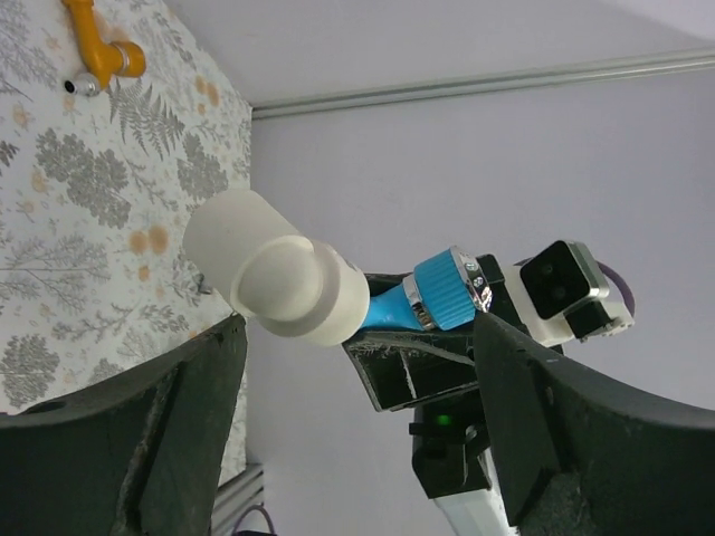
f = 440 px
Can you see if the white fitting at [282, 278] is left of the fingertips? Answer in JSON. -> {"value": true}
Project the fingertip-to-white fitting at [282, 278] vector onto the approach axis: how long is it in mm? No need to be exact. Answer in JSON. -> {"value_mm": 25}
